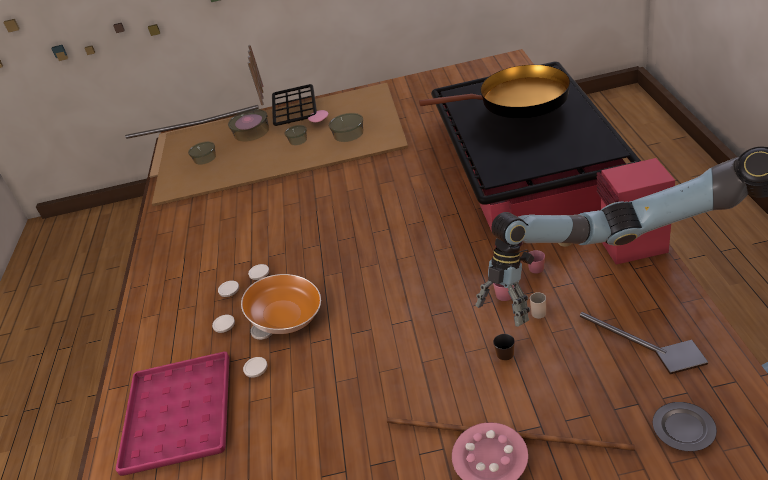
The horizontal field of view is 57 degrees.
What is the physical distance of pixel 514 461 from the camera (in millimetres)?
1635

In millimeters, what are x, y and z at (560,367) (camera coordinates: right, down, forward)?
(454, 328, 1837)

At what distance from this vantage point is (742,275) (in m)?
2.945

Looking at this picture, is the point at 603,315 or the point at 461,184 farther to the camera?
the point at 461,184

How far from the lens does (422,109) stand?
3.027 m

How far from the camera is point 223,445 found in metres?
1.809

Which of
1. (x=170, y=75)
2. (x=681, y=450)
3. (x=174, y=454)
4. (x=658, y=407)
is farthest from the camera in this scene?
(x=170, y=75)

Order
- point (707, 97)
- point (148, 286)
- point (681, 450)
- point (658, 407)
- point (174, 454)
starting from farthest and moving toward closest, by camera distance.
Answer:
point (707, 97)
point (148, 286)
point (174, 454)
point (658, 407)
point (681, 450)

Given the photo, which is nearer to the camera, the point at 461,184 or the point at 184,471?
the point at 184,471

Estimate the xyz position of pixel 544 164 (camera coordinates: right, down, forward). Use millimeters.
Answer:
(514, -242, 2286)

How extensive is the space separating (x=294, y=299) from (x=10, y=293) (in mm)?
2306

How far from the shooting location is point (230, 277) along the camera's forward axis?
7.769ft

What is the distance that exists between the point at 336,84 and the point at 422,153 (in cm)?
149.9

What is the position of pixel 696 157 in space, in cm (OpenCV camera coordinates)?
(158.8, -41.9, 362.5)

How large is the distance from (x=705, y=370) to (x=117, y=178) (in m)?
3.515

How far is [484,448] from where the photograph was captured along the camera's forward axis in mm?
1682

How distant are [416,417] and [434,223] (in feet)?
2.596

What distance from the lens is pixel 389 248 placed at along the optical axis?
2.339m

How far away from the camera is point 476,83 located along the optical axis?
2.826 metres

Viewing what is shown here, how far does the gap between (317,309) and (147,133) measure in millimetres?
1644

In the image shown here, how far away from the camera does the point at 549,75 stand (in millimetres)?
2605

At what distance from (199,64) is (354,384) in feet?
8.446

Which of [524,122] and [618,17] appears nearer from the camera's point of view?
[524,122]
